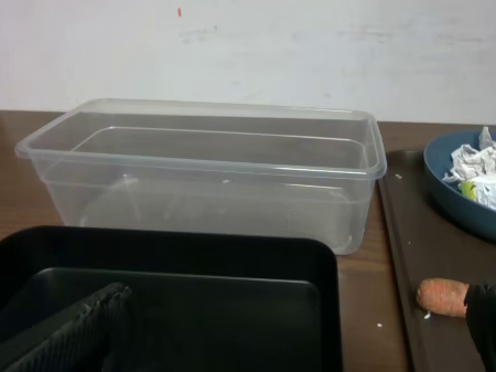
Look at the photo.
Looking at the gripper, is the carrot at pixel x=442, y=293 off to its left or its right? right
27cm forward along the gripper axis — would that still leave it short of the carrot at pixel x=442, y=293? no
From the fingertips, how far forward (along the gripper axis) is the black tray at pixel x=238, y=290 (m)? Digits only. 0.153
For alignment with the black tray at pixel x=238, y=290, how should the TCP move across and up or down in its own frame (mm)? 50 to the left / 145 down
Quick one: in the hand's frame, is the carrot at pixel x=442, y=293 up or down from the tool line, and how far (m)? 0.126 down
